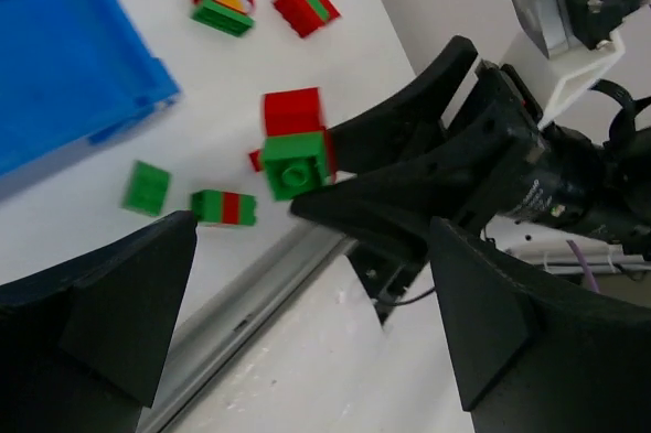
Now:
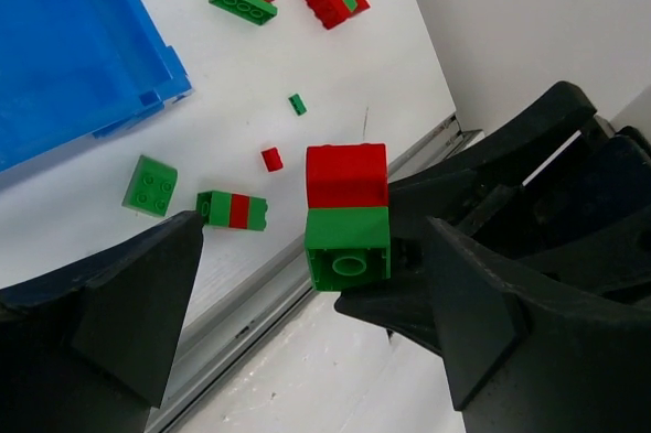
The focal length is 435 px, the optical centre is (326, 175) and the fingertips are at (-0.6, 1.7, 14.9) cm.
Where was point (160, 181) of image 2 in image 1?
[155, 183]
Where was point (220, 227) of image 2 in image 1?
[213, 224]
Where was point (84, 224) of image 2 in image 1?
[84, 226]
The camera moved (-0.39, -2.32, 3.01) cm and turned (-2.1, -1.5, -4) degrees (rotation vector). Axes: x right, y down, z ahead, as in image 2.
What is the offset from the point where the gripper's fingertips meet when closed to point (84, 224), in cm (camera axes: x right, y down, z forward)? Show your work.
Same point in image 1: (84, 226)
Lens distortion: small
Without the rotation = (84, 226) rotated by (2.1, 1.5, 4) degrees = (97, 193)
Disparity in y = 193 − 224 = -31 px
Pixels from centre = 193 − 175 = 18 px
Depth = (focal length × move down − pixels from centre × move ahead) ÷ disparity = (435 × (-2.32) − 18 × 3.01) ÷ (-31) = (-1009.2 − 54.18) ÷ (-31) = -1063.38 ÷ (-31) = 34.3 cm
Right of the camera ≈ -19.3 cm
Down from the camera ≈ 3.9 cm
Offset = (right, down, depth) − fingertips = (-19.3, 3.9, 34.3) − (-0.6, 1.7, 14.9) = (-18.7, 2.2, 19.4) cm
Between the fingers? no
